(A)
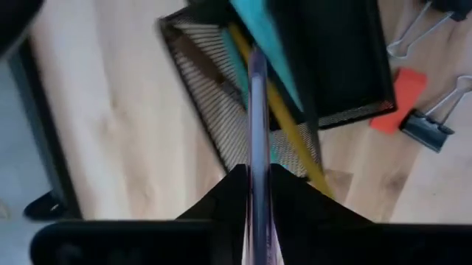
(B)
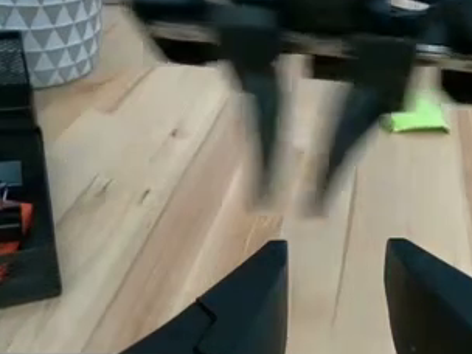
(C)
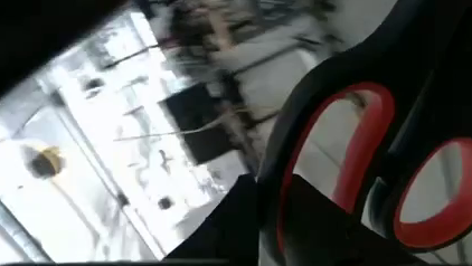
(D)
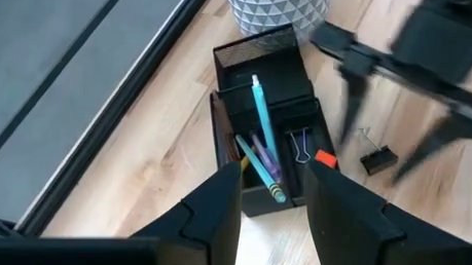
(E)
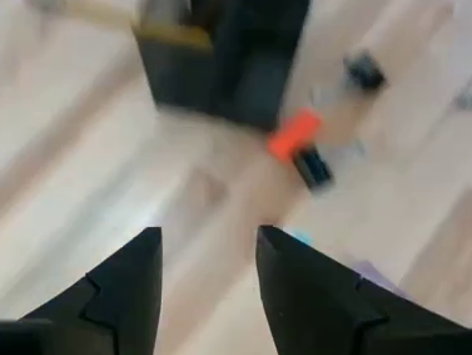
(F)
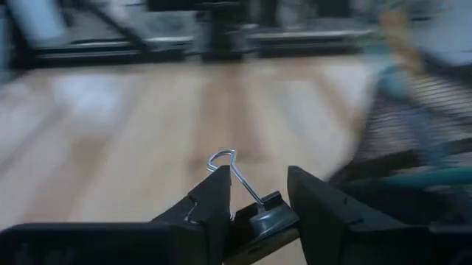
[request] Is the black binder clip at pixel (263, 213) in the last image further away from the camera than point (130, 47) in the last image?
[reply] No
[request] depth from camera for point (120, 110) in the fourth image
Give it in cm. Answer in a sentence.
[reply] The depth of point (120, 110) in the fourth image is 47.0 centimeters.
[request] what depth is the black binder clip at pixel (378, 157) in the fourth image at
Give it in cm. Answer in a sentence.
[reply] Relative to the camera, the black binder clip at pixel (378, 157) in the fourth image sits at a depth of 34.5 centimeters.
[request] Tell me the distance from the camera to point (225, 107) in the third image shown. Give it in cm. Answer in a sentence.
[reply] From where the picture was taken, point (225, 107) in the third image shown is about 313.7 centimeters away.
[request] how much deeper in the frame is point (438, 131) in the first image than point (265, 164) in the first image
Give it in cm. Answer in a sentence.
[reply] The offset in depth of point (438, 131) in the first image relative to point (265, 164) in the first image is 8.4 centimeters.
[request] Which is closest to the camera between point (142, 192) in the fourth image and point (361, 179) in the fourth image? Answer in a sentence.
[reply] The nearer to the camera, of point (142, 192) in the fourth image and point (361, 179) in the fourth image, is point (361, 179) in the fourth image.
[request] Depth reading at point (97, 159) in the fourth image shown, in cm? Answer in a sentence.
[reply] The distance between the lens and point (97, 159) in the fourth image shown is 45.4 centimeters.
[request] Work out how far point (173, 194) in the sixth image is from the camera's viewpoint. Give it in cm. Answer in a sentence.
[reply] Relative to the camera, point (173, 194) in the sixth image sits at a depth of 20.6 centimeters.
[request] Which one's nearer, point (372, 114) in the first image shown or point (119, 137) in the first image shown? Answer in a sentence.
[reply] In the comparison between point (372, 114) in the first image shown and point (119, 137) in the first image shown, the closer to the camera is point (372, 114) in the first image shown.
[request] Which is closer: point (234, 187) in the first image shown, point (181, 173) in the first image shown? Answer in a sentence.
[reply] Looking at point (234, 187) in the first image shown and point (181, 173) in the first image shown, what sits nearer the lens is point (234, 187) in the first image shown.
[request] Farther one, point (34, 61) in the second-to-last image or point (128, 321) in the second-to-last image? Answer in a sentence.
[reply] Checking point (34, 61) in the second-to-last image against point (128, 321) in the second-to-last image, the farther from the camera turns out to be point (34, 61) in the second-to-last image.
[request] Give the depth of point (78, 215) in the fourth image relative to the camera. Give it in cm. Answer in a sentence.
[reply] From the look of it, point (78, 215) in the fourth image is 42.4 centimeters from the camera.
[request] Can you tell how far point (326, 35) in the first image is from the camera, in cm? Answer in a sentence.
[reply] Point (326, 35) in the first image lies at roughly 18.2 centimeters from the camera.
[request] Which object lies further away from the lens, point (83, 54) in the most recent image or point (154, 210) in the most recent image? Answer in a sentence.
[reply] Ranking point (83, 54) in the most recent image and point (154, 210) in the most recent image by depth, the farther comes out as point (83, 54) in the most recent image.
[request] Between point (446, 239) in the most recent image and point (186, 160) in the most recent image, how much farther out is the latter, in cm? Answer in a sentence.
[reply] The difference in camera distance, point (186, 160) in the most recent image minus point (446, 239) in the most recent image, is 20.5 centimeters.
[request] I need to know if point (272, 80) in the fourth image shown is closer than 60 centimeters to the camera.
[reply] Yes
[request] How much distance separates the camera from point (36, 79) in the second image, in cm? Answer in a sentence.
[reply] Point (36, 79) in the second image has a depth from the camera of 42.1 centimeters.
